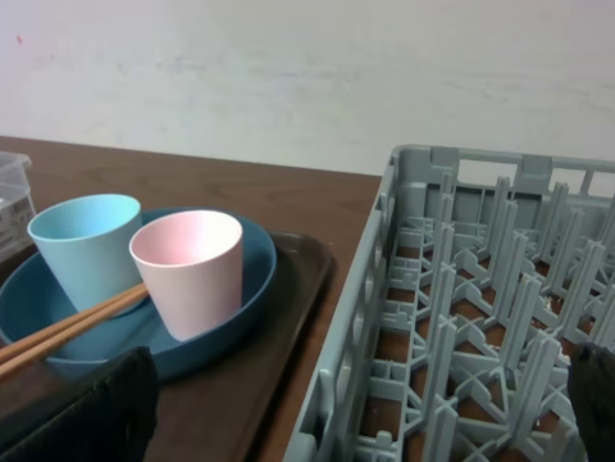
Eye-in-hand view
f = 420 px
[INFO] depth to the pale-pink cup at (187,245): 324 millimetres.
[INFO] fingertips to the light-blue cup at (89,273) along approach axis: 187 millimetres.
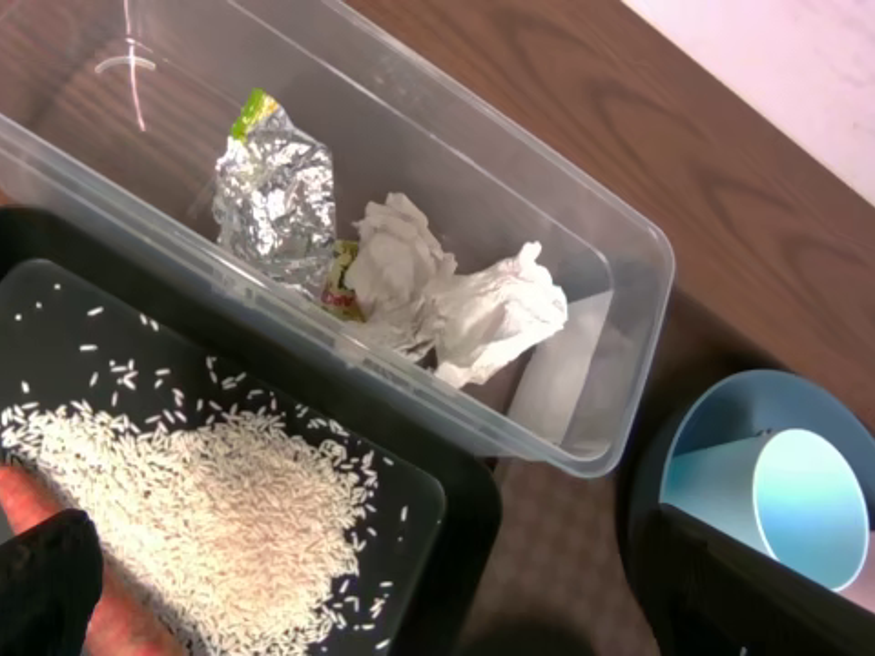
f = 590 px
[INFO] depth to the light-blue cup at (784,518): 314 millimetres.
